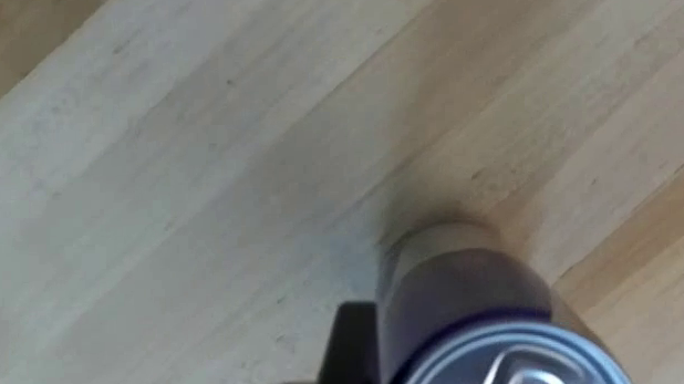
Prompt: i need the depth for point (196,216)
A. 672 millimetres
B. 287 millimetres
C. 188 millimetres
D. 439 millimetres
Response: B

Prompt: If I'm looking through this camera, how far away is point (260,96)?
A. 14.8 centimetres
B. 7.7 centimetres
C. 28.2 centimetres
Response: C

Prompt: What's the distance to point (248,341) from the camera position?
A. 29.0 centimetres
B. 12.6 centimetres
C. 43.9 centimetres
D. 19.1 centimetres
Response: A

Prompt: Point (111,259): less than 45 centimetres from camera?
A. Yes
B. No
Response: A

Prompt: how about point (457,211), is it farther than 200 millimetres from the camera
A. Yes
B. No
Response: A

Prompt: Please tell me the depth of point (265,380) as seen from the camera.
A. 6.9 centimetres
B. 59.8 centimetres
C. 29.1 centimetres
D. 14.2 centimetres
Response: C

